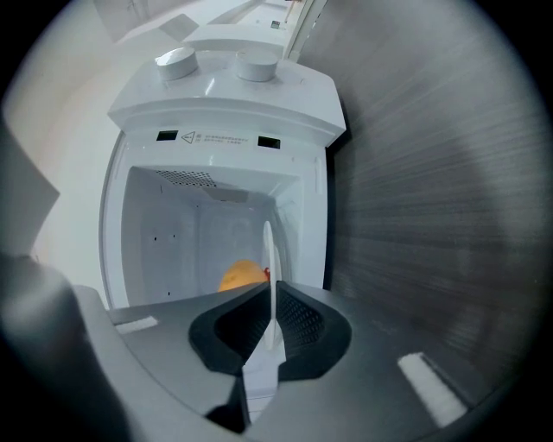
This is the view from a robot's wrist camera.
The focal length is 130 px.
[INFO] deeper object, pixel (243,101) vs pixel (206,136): Pixel (206,136).
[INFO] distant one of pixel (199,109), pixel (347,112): Pixel (347,112).
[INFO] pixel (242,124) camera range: 10.7cm.
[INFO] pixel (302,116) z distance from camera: 9.8cm.
